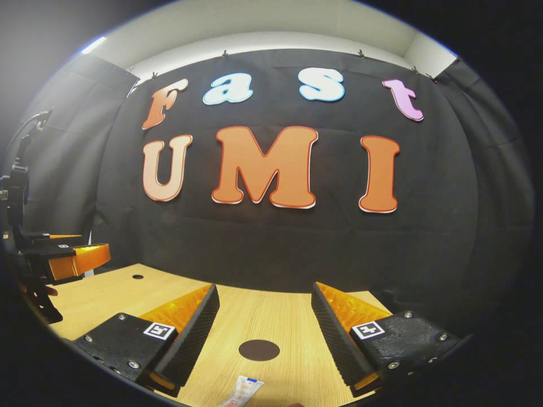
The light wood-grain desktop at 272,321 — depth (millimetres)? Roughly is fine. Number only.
425
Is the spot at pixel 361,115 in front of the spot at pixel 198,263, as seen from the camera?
Yes
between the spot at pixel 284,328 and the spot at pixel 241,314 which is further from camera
spot at pixel 241,314
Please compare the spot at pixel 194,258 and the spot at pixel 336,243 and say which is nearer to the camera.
spot at pixel 336,243
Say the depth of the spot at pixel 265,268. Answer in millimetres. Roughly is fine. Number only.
550
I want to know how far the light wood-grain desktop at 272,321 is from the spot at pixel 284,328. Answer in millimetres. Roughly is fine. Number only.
49
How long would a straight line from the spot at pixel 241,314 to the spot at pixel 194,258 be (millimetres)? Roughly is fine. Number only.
289
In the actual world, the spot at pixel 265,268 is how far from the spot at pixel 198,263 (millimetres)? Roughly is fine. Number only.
256
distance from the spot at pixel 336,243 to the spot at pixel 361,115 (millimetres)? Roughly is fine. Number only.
485
